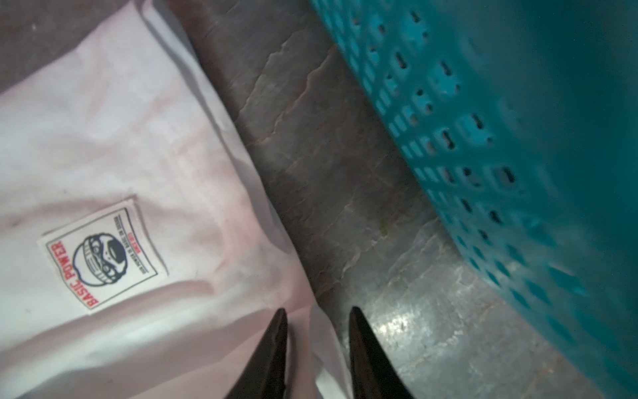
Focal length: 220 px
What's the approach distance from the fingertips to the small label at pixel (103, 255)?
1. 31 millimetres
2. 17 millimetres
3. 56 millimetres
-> 2.
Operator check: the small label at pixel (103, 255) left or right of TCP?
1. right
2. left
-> 2.
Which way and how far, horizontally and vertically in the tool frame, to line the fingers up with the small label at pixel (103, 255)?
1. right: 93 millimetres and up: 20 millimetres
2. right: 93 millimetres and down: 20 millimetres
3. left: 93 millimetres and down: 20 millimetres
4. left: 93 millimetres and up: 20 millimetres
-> 4.
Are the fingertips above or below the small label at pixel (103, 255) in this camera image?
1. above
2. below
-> 2.
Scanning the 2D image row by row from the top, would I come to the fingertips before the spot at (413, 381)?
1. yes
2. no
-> 1.
